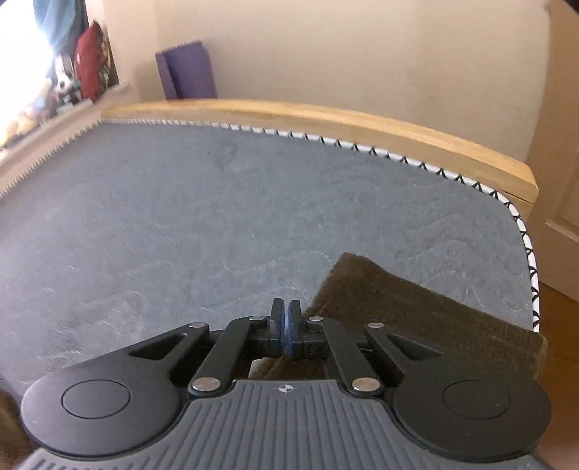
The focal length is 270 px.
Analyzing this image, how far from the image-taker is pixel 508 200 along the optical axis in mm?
313

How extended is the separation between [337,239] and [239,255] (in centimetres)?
11.3

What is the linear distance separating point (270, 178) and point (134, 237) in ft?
0.741

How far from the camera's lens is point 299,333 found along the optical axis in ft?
0.315

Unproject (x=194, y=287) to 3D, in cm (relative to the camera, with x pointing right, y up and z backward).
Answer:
(-9.9, -5.2, -28.7)

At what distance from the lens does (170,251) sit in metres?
0.332

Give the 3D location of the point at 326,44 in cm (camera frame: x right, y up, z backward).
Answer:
(13.7, 64.5, -73.4)

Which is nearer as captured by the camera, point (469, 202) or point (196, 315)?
point (196, 315)

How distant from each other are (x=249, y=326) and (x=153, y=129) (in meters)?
0.824

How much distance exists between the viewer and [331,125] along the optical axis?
0.467 meters

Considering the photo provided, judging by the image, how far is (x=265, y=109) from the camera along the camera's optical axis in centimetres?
54.6

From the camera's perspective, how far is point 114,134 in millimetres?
789

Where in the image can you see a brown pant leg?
[416,311]

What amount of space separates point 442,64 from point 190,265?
0.838 metres

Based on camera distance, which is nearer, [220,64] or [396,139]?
[396,139]

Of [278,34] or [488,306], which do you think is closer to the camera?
[488,306]

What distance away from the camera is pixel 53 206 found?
486 millimetres

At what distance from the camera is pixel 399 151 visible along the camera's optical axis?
0.417 metres
